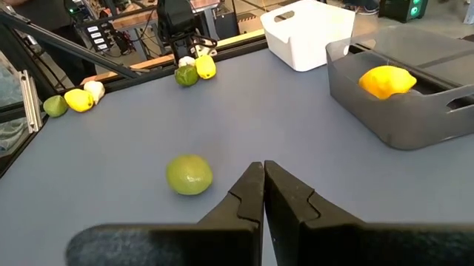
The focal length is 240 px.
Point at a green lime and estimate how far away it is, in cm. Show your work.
Pixel: (188, 169)
Edges: (166, 174), (212, 174)
Apparent span = 212 - 166 = 46 px
Actual span ≈ 5.5 cm
Distance = focal length × actual span / apparent span = 240 × 5.5 / 46 = 28.7 cm
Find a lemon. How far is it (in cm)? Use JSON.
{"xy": [387, 80], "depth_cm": 33.8}
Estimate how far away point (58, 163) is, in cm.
42.1
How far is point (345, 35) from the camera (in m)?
0.479
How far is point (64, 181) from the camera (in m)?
0.378
